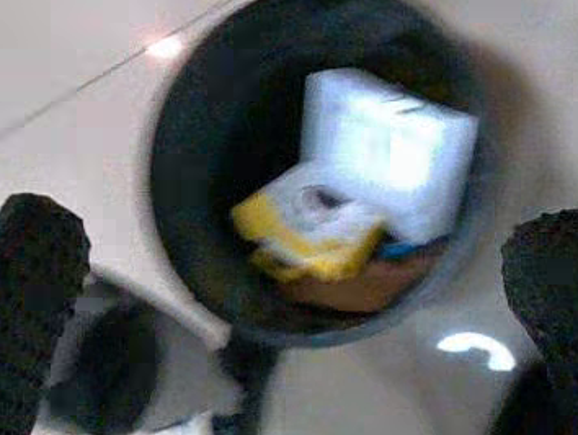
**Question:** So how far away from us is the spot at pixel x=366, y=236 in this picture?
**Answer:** approx. 55.4 centimetres

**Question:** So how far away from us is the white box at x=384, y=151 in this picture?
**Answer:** approx. 53.1 centimetres

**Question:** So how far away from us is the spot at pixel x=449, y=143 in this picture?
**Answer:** approx. 49.4 centimetres

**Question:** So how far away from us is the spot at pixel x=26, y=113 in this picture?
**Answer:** approx. 87.2 centimetres

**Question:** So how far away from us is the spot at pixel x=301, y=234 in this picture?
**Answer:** approx. 56.6 centimetres

